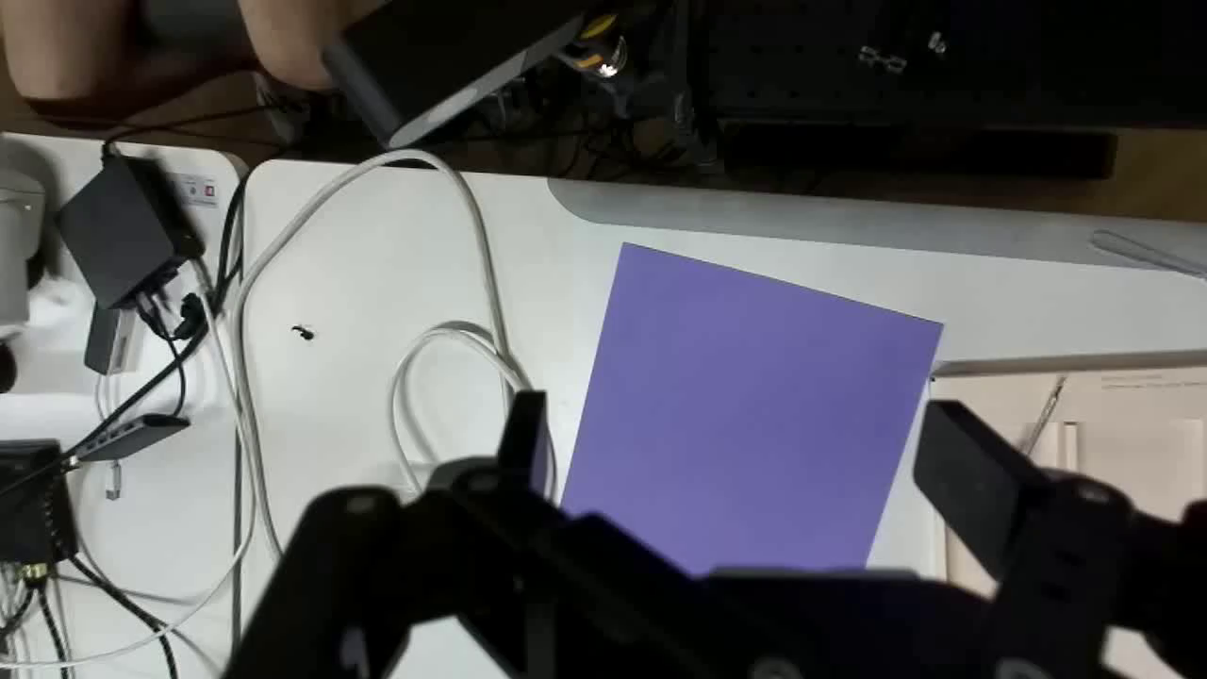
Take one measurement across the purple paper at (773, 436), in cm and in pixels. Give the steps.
True size ≈ 25.8 cm
Endpoints: (589, 389), (896, 468)
Apparent size = √((896 − 589)² + (468 − 389)²) = 317 px
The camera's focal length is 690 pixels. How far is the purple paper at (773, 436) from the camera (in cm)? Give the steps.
Depth = focal length × true size ÷ apparent size = 690 × 25.8 ÷ 317 = 56.2 cm
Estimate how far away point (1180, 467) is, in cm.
49.3
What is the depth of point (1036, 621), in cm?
7.8
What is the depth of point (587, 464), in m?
0.617
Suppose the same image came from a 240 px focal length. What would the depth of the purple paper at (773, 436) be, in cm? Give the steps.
Depth = focal length × true size ÷ apparent size = 240 × 25.8 ÷ 317 = 19.5 cm
